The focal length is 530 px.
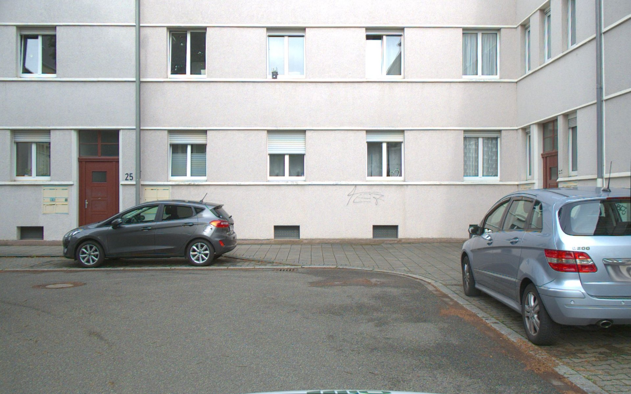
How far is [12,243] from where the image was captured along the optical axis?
52.2 feet

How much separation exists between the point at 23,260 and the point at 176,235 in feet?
14.8

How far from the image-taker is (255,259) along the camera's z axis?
43.4ft

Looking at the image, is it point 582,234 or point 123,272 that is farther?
point 123,272

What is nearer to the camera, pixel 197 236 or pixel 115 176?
pixel 197 236

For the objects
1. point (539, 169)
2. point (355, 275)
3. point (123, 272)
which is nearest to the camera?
point (355, 275)

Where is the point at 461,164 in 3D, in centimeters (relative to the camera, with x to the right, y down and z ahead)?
(433, -85, 1635)

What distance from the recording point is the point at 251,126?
16.2 meters

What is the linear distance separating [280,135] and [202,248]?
5302 millimetres

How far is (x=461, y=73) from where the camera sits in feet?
53.6

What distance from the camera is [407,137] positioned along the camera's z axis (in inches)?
643

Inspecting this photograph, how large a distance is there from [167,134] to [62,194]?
11.5 ft

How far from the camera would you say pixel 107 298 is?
7.94 meters

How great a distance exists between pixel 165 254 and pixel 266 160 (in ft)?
16.6

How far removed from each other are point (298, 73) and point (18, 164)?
9167 millimetres

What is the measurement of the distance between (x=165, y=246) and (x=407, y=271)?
17.9ft

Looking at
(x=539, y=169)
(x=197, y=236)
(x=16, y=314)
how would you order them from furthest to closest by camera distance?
(x=539, y=169), (x=197, y=236), (x=16, y=314)

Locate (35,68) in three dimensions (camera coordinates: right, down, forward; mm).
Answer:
(-9380, -3916, 17419)

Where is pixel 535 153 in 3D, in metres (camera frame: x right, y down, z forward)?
(6.39, -1.13, 15.78)

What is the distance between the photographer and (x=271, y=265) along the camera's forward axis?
12210 mm

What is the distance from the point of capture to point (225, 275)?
1053cm

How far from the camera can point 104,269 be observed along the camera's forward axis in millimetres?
11838
